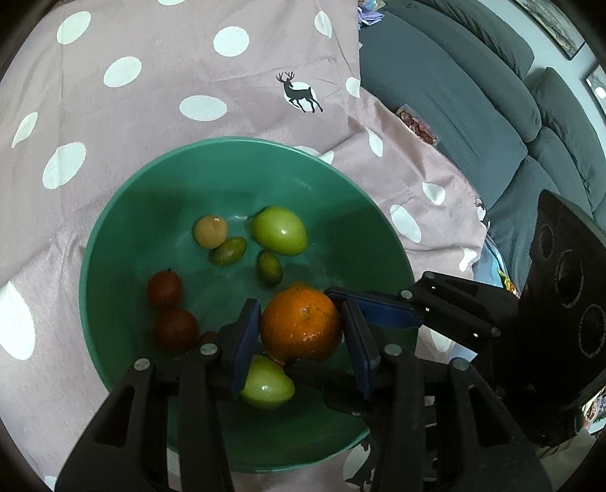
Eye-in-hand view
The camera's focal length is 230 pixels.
[request] Check whether the yellowish fruit measures more than 6 cm from side to side.
1) No 2) Yes
[reply] 1) No
[request] Which is closer to the camera if you compare the grey sofa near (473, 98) and the yellowish fruit?
1) the grey sofa 2) the yellowish fruit
[reply] 2) the yellowish fruit
[request] Can you tell how far the pink blanket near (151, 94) is from the camera?
1) 22.5 cm 2) 11.1 cm 3) 45.7 cm
[reply] 1) 22.5 cm
[request] distance from camera to the green bowl?
1) 14.8 cm 2) 9.8 cm
[reply] 2) 9.8 cm
